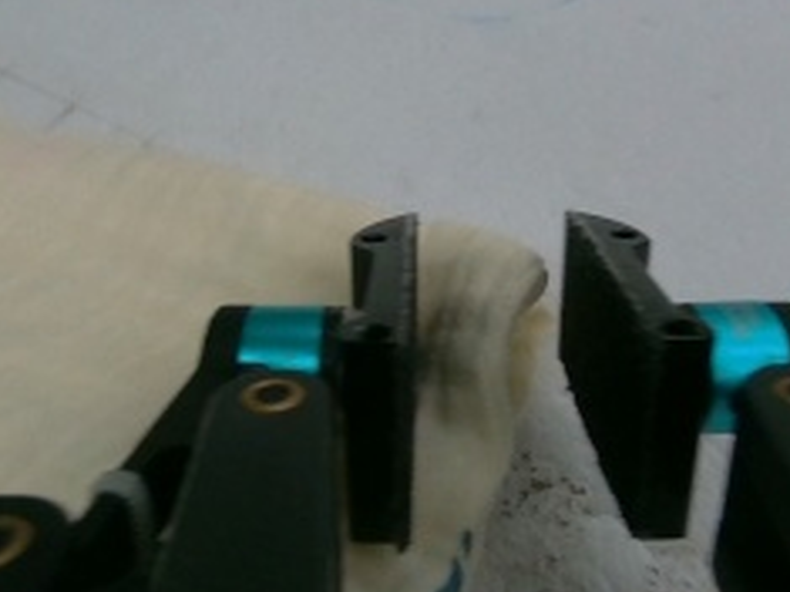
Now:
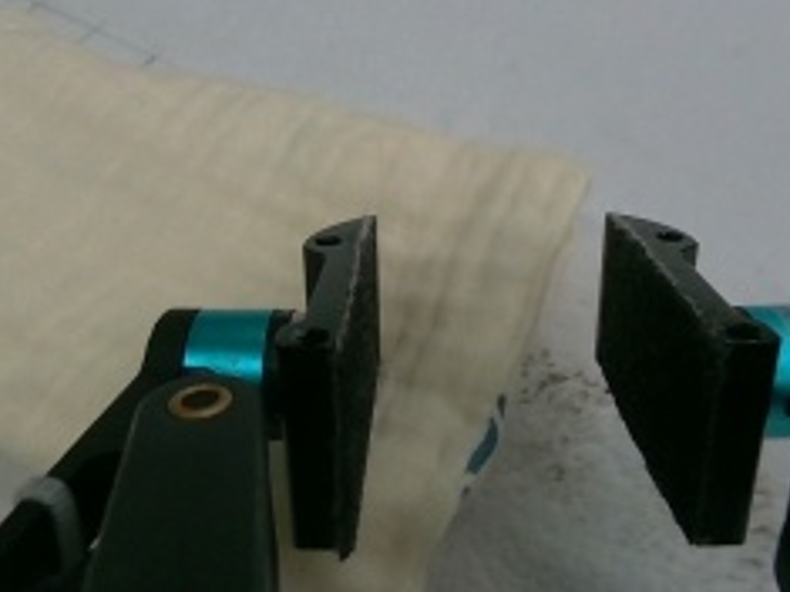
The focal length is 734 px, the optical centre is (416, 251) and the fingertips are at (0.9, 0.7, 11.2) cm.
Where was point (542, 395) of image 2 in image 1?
[525, 506]
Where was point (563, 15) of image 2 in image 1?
[529, 54]
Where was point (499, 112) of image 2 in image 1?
[464, 169]
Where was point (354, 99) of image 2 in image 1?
[305, 154]
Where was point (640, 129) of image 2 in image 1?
[617, 185]
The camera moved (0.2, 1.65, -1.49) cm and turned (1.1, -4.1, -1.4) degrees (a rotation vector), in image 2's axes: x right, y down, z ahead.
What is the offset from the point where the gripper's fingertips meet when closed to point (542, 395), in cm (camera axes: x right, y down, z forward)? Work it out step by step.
Match in image 1: (525, 506)
Lens distortion: small
Without the rotation = (525, 506) rotated by (-1.1, 4.1, 1.4) degrees = (574, 529)
Parallax in y = 529 − 395 = 134 px
Pixels from centre = 529 − 251 = 278 px
Depth = (focal length × move down − pixels from centre × move ahead) / parallax = (734 × 1.65 − 278 × (-1.49)) / 134 = (1211.1 − (-414.22)) / 134 = 1625.32 / 134 = 12.1 cm
Right of the camera = (x − centre x) × depth / focal length = (542 − 416) × 12.1 / 734 = 2.1 cm
Down from the camera = (y − centre y) × depth / focal length = (395 − 251) × 12.1 / 734 = 2.4 cm
Offset = (right, down, depth) − fingertips = (2.1, 2.4, 12.1) − (0.9, 0.7, 11.2) = (1.2, 1.7, 0.9) cm
Would closing now pinch that exact spot? no
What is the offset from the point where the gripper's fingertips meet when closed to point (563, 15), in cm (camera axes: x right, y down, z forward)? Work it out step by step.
Match in image 1: (529, 54)
Lens distortion: small
Without the rotation = (529, 54) rotated by (-1.1, 4.1, 1.4) degrees = (587, 70)
Parallax in y = 70 − 15 = 55 px
Pixels from centre = 70 − 251 = -181 px
Depth = (focal length × move down − pixels from centre × move ahead) / parallax = (734 × 1.65 − (-181) × (-1.49)) / 55 = (1211.1 − 269.69) / 55 = 941.41 / 55 = 17.1 cm
Right of the camera = (x − centre x) × depth / focal length = (563 − 416) × 17.1 / 734 = 3.4 cm
Down from the camera = (y − centre y) × depth / focal length = (15 − 251) × 17.1 / 734 = -5.5 cm
Offset = (right, down, depth) − fingertips = (3.4, -5.5, 17.1) − (0.9, 0.7, 11.2) = (2.5, -6.2, 5.9) cm
Would closing now pinch that exact spot? no
